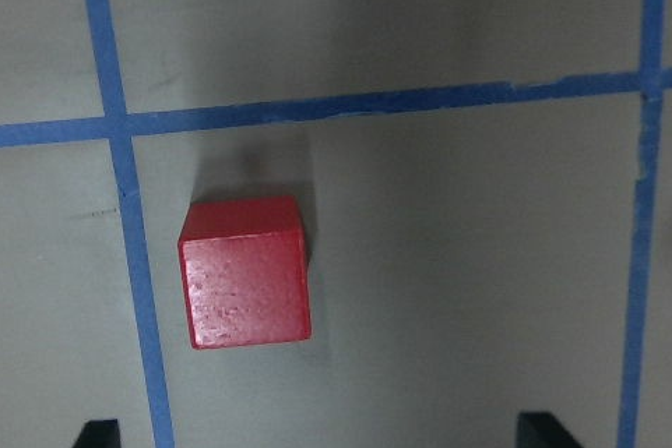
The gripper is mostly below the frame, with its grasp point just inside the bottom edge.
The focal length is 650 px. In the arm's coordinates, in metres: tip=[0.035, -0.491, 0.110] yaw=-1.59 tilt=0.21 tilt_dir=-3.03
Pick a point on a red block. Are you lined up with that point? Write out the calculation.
Red block: at (242, 247)
Going straight down, the gripper lands at: (293, 299)
Gap right in the image ~ -0.017 m
Gap up in the image ~ 0.021 m
Image right, in the arm's axes = (cos(yaw), sin(yaw)) = (cos(-1.59), sin(-1.59)) = (-0.019, -1.000)
Image up, in the arm's axes = (-sin(yaw), cos(yaw)) = (1.000, -0.019)
Move = gap right * image right + gap up * image up = -0.017 * (-0.019, -1.000) + 0.021 * (1.000, -0.019) = (0.021, 0.017) m
New position = tip + move = (0.035, -0.491) + (0.021, 0.017) = (0.056, -0.474) m
Distance to move = sqrt(0.021**2 + 0.017**2) = 0.027 m
Lined up (within 0.02 m)? 0.027 >= 0.02, so no
